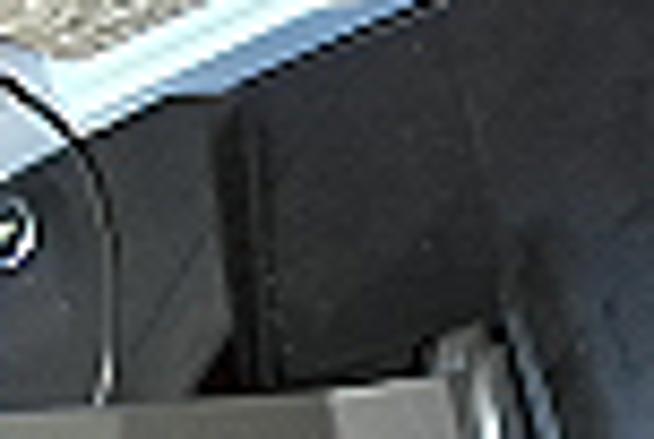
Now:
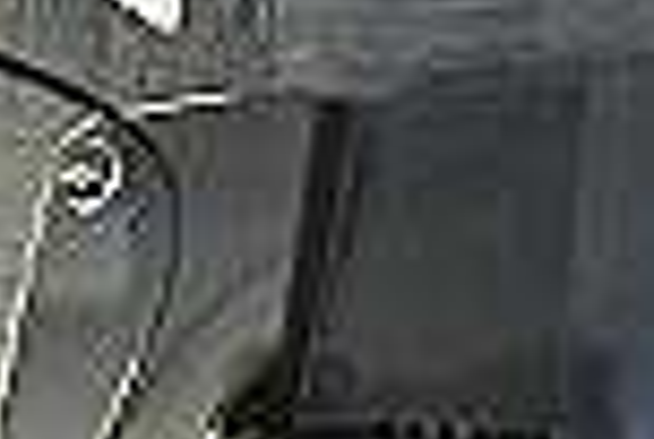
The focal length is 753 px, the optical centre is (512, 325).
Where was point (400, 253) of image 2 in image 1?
[320, 211]
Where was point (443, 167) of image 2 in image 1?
[337, 122]
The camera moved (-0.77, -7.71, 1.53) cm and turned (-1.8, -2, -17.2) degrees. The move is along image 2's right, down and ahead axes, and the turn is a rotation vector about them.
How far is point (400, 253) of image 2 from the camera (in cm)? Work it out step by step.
Same point in image 1: (320, 211)
Lens distortion: small
Corrected for the turn = (320, 211) rotated by (1.8, 2, 17.2) degrees = (392, 140)
Parallax in y = 140 - 253 = -113 px
Pixels from centre = 140 - 325 = -185 px
Depth = (focal length * move down - pixels from centre * move ahead) / parallax = (753 * (-7.71) - (-185) * 1.53) / (-113) = (-5805.63 - (-283.05)) / (-113) = -5522.58 / (-113) = 48.9 cm
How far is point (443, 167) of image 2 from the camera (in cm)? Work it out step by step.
Same point in image 1: (337, 122)
Lens distortion: small
Corrected for the turn = (337, 122) rotated by (1.8, 2, 17.2) degrees = (434, 59)
Parallax in y = 59 - 167 = -108 px
Pixels from centre = 59 - 325 = -266 px
Depth = (focal length * move down - pixels from centre * move ahead) / parallax = (753 * (-7.71) - (-266) * 1.53) / (-108) = (-5805.63 - (-406.98)) / (-108) = -5398.65 / (-108) = 50.0 cm
